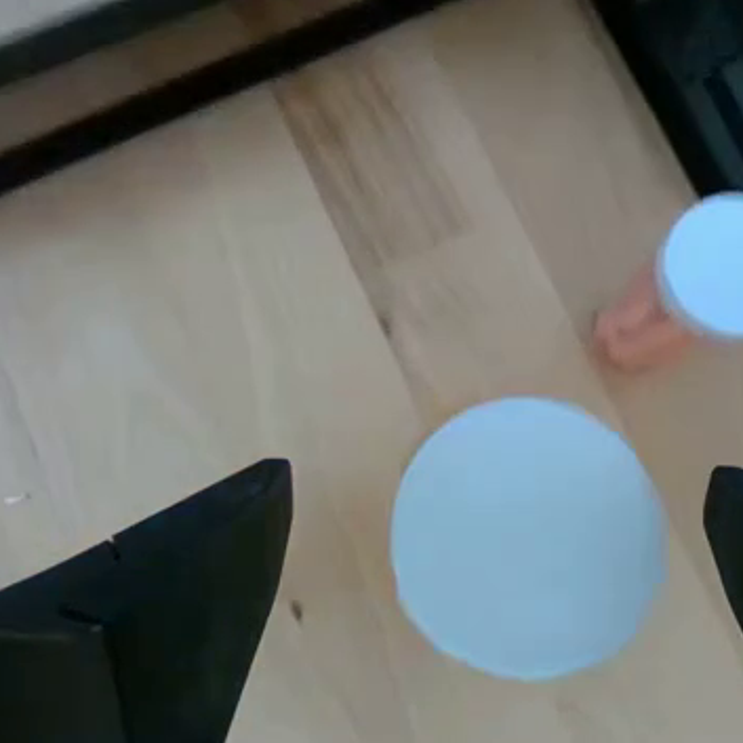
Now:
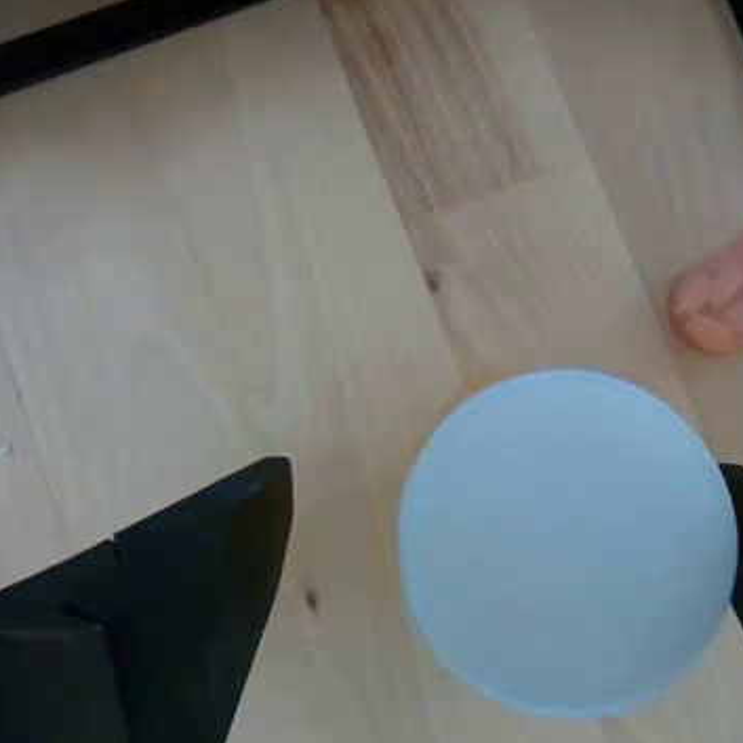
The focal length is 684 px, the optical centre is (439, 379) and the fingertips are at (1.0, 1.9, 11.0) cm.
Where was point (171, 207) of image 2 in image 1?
[154, 276]
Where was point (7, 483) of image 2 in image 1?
[25, 523]
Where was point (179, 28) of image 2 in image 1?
[155, 125]
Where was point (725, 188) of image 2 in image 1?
[635, 230]
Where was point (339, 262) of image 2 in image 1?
[305, 314]
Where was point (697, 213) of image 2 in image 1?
[613, 253]
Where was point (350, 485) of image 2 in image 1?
[326, 511]
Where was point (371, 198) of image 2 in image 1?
[329, 258]
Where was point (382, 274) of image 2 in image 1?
[342, 323]
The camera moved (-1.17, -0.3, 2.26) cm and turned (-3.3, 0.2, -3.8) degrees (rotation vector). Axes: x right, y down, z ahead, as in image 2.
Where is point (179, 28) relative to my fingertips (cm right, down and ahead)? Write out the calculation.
Match in image 1: (155, 125)
Lens distortion: small
Without the rotation = (155, 125) rotated by (3.3, -0.2, 3.8) degrees = (164, 60)
Disparity in y = 60 − 28 = 32 px
Pixels from centre = 60 − 379 = -319 px
Depth = (focal length × move down − pixels from centre × move ahead) ÷ disparity = (684 × (-0.3) − (-319) × 2.26) ÷ 32 = (-205.2 − (-720.94)) ÷ 32 = 515.74 ÷ 32 = 16.1 cm
Right of the camera ≈ -6.2 cm
Down from the camera ≈ -8.4 cm
Offset = (right, down, depth) − fingertips = (-6.2, -8.4, 16.1) − (1.0, 1.9, 11.0) = (-7.2, -10.3, 5.1) cm
Is that point where the fingertips would close? no
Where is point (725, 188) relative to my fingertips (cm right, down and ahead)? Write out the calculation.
Match in image 1: (635, 230)
Lens distortion: small
Without the rotation = (635, 230) rotated by (3.3, -0.2, 3.8) degrees = (646, 202)
Disparity in x = 646 − 725 = -79 px
Pixels from centre = 646 − 439 = 207 px
Depth = (focal length × move right − pixels from centre × move ahead) ÷ disparity = (684 × (-1.17) − 207 × 2.26) ÷ (-79) = (-800.28 − 467.82) ÷ (-79) = -1268.1 ÷ (-79) = 16.1 cm
Right of the camera = (x − centre x) × depth ÷ focal length = (725 − 439) × 16.1 ÷ 684 = 6.7 cm
Down from the camera = (y − centre y) × depth ÷ focal length = (188 − 379) × 16.1 ÷ 684 = -4.5 cm
Offset = (right, down, depth) − fingertips = (6.7, -4.5, 16.1) − (1.0, 1.9, 11.0) = (5.7, -6.4, 5.1) cm
Is that point where the fingertips would close? no
